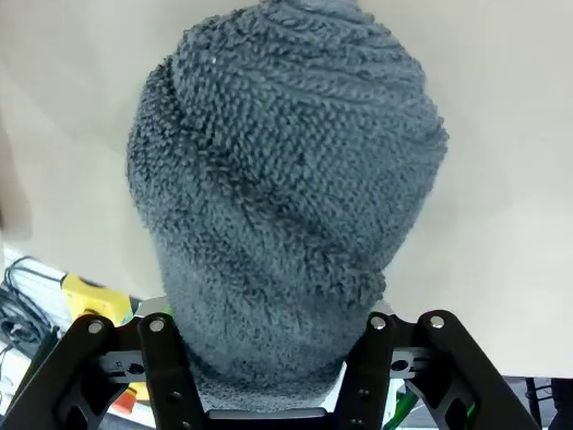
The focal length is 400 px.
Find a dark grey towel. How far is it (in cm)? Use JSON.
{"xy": [286, 189], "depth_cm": 8.3}
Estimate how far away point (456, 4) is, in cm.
11.3
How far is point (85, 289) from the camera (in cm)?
42.3
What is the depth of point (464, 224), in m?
0.161
